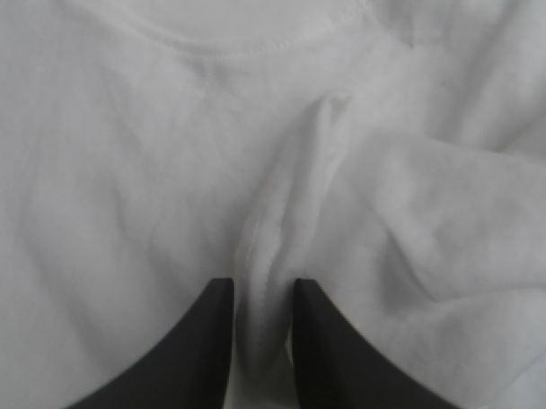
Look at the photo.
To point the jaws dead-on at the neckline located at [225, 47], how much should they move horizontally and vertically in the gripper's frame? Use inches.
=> 0.5 in left, 2.6 in up
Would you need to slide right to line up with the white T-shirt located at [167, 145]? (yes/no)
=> no
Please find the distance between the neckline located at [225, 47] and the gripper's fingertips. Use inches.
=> 3.4 in
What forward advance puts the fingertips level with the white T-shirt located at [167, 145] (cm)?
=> 4.9 cm
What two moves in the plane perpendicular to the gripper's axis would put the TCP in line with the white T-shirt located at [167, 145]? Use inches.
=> 1.3 in left, 1.3 in up
